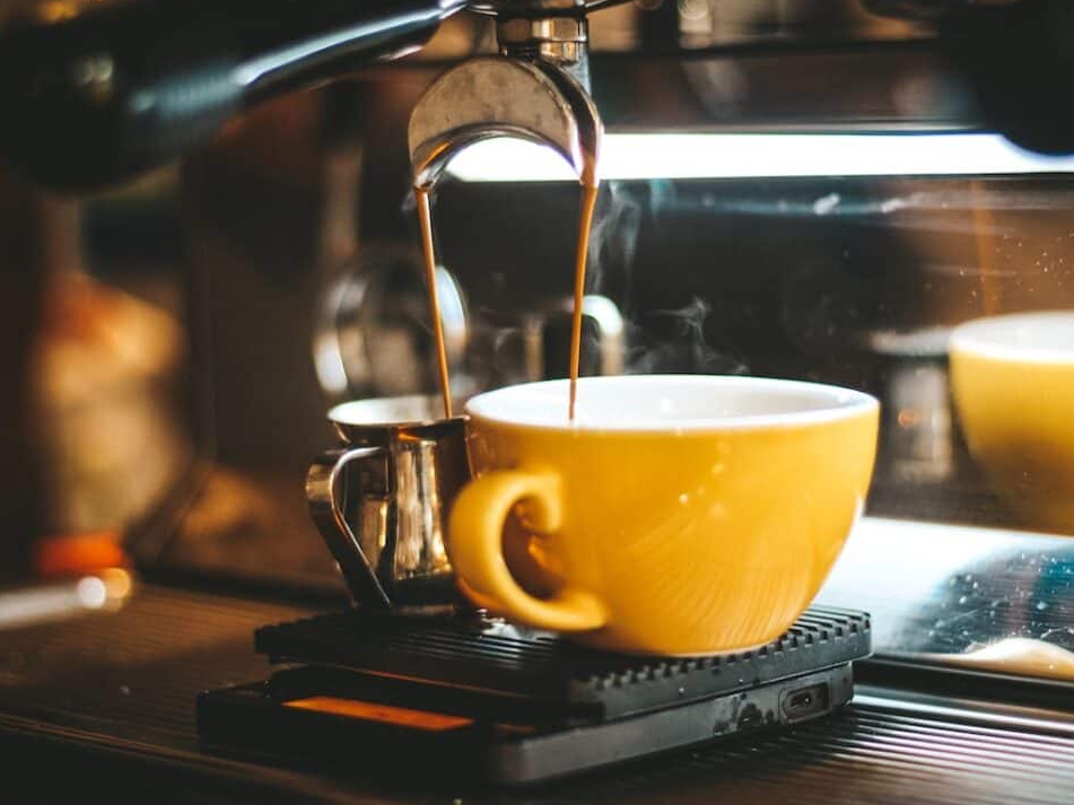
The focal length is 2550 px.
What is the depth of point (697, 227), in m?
0.675
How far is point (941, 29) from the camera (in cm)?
63.3
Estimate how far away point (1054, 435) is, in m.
0.618
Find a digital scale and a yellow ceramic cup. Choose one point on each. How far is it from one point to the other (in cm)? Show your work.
Digital scale: pixel (517, 694), depth: about 55.7 cm
Yellow ceramic cup: pixel (658, 506), depth: about 55.1 cm
Gap across the image: about 5.2 cm
Depth gap = 55.7 - 55.1 = 0.6 cm
Total distance = sqrt(gap across the image^2 + depth gap^2) = sqrt(5.2^2 + 0.6^2) = 5.2 cm
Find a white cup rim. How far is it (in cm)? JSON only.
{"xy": [556, 404], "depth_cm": 60.8}
